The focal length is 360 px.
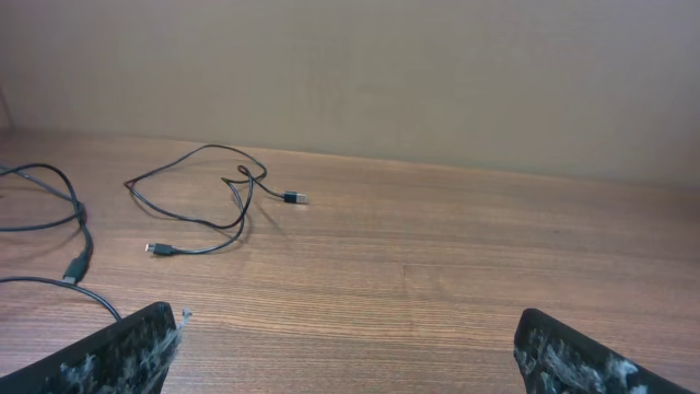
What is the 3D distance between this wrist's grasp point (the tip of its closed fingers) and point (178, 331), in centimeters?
24.7

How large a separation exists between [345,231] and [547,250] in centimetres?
25.4

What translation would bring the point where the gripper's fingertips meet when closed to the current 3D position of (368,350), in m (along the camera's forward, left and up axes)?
(0.195, -0.015, -0.091)

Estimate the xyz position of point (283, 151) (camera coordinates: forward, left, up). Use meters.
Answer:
(0.613, 0.115, 0.080)

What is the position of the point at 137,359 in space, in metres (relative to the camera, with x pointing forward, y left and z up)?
(0.079, 0.048, -0.036)

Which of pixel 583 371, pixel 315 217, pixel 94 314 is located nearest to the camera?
pixel 583 371

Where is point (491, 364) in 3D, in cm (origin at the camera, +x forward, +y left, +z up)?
(29.0, -11.6, -13.7)

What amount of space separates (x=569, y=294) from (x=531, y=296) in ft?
0.151

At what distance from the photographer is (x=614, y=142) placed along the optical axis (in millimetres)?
627

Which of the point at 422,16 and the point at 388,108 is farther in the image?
the point at 388,108

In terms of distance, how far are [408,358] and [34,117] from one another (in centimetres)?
71.0

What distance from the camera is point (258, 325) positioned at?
0.984ft

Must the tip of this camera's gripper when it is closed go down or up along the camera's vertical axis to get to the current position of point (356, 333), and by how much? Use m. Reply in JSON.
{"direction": "down", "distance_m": 0.082}

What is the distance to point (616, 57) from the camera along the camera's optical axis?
1.826 feet

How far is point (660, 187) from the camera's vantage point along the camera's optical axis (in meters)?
0.653

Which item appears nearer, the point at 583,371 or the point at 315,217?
the point at 583,371

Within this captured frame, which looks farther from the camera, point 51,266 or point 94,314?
point 51,266

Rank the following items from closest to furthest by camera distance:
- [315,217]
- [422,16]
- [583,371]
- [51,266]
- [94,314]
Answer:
[583,371] < [94,314] < [51,266] < [315,217] < [422,16]

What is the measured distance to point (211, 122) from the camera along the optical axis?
60.4 cm

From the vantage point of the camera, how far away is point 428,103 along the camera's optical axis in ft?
1.945

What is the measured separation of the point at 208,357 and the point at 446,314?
0.209 meters

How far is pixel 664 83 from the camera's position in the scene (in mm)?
577

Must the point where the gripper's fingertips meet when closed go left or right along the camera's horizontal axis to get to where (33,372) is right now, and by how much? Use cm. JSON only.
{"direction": "left", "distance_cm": 5.1}

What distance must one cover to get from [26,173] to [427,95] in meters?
0.586

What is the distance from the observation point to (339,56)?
55.4 centimetres

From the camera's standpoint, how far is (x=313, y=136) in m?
0.620

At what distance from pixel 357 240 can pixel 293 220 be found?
8.4 cm
